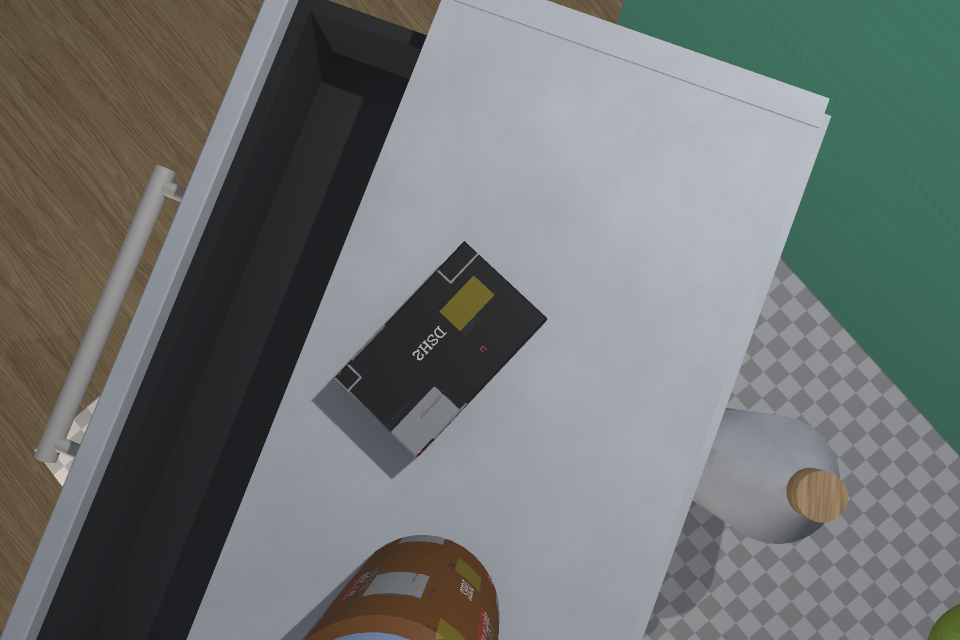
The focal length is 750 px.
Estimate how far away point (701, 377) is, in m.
0.341
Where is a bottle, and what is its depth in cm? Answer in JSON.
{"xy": [771, 477], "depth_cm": 47.6}
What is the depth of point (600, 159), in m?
0.351
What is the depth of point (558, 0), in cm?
169.4
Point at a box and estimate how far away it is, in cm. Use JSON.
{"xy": [440, 349], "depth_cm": 32.6}
